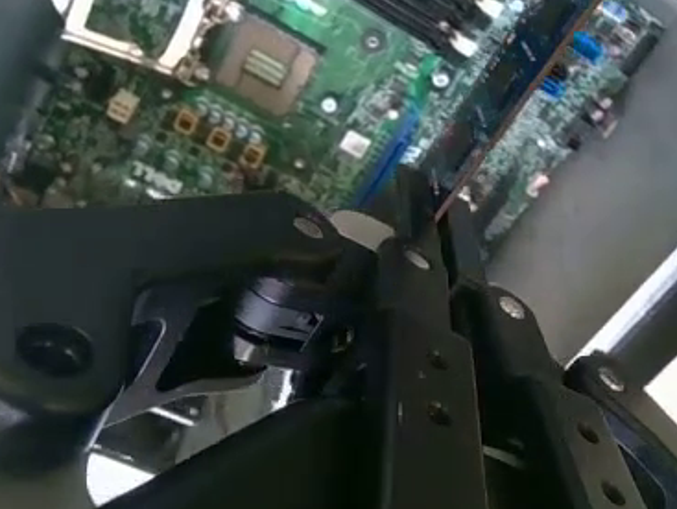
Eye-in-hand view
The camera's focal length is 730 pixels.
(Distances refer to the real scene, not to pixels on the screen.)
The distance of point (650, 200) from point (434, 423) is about 26 cm.
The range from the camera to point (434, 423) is 8 cm.
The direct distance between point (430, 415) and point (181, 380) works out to 4 cm.
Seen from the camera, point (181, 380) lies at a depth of 10 cm.
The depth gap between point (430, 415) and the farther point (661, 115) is 24 cm.
